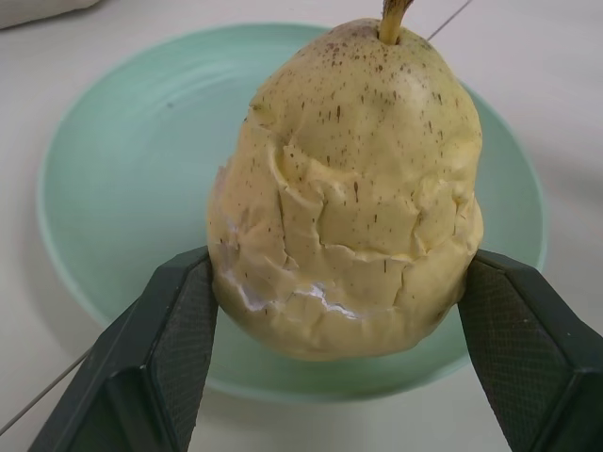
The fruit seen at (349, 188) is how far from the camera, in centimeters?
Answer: Seen from the camera, the fruit seen at (349, 188) lies at a depth of 6.9 cm.
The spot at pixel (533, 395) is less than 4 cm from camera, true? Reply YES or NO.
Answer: NO
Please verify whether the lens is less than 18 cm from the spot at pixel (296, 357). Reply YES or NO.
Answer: YES
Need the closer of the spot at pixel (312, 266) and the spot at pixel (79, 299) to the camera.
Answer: Weighing the spot at pixel (312, 266) against the spot at pixel (79, 299) for camera distance, the nearer is the spot at pixel (312, 266).
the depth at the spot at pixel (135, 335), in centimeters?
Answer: The depth at the spot at pixel (135, 335) is 6.2 cm.
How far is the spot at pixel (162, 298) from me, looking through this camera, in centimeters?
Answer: The range from the camera to the spot at pixel (162, 298) is 7.0 cm.
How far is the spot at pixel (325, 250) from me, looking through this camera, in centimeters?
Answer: From the lens, the spot at pixel (325, 250) is about 7.2 cm away.
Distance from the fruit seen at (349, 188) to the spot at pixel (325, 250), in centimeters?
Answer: Straight-line distance, the spot at pixel (325, 250) to the fruit seen at (349, 188): 1.3 cm.
